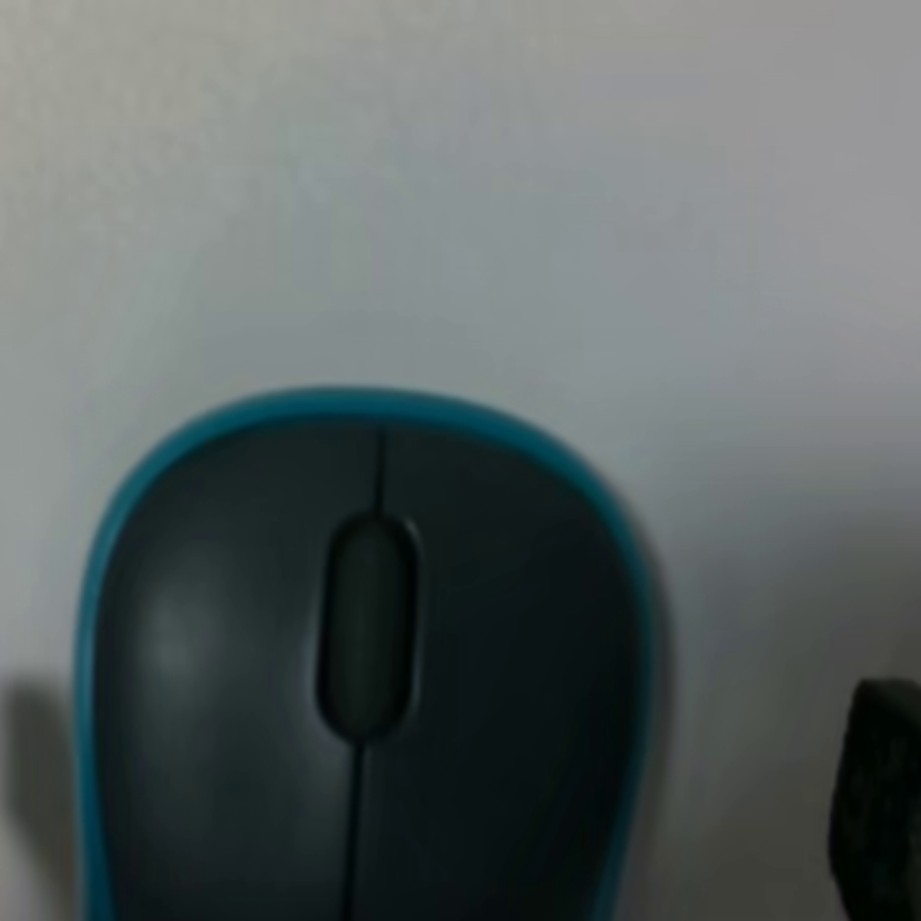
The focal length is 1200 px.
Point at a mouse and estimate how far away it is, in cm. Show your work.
Position in the image: (372, 611)
Endpoints: (77, 668), (650, 668)
Size in the image = 650 − 77 = 573 px
True size ≈ 5.8 cm
Distance from the camera = focal length × true size / size in the image = 1200 × 5.8 / 573 = 12.1 cm
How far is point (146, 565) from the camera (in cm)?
11.6
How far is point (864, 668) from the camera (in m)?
0.131
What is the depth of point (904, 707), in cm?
10.2
